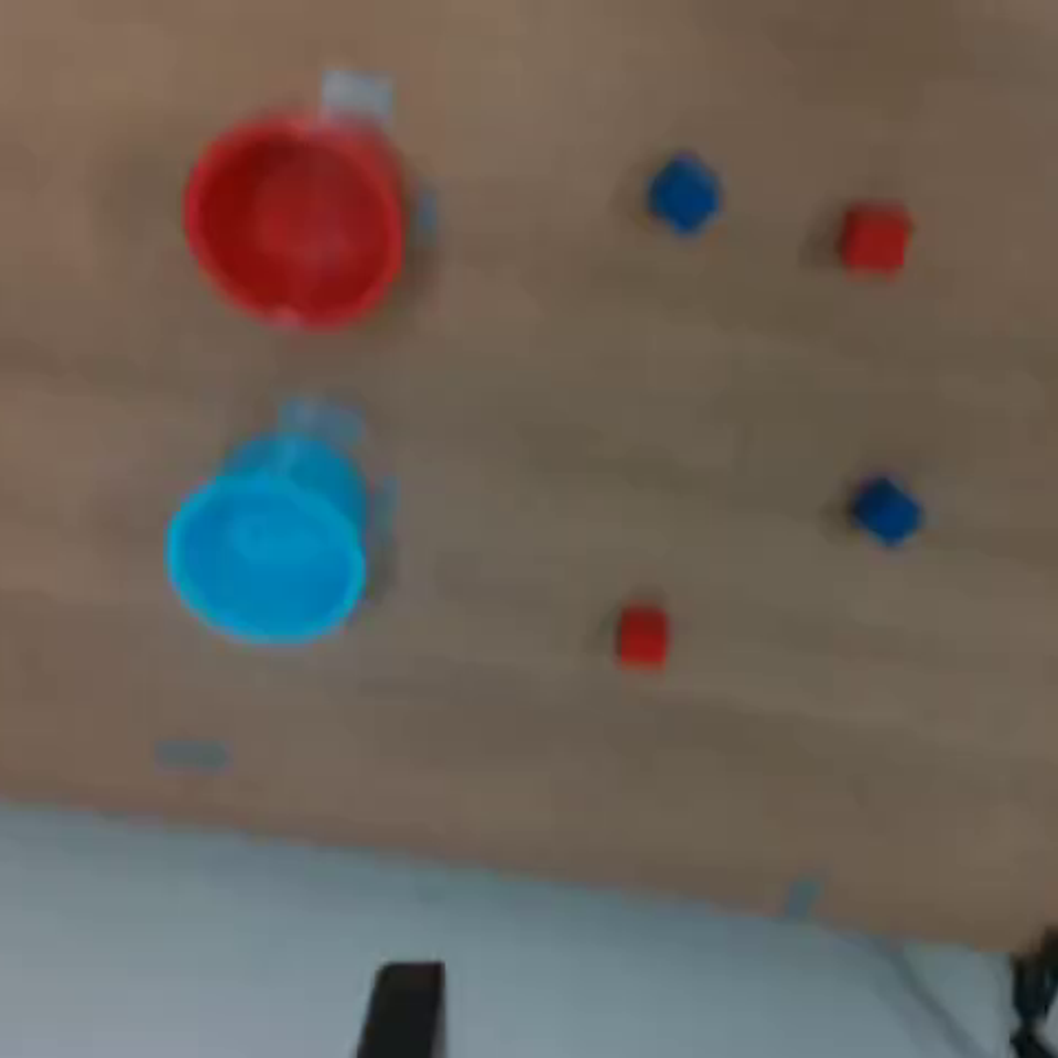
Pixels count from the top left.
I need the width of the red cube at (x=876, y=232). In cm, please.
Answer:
3.1 cm
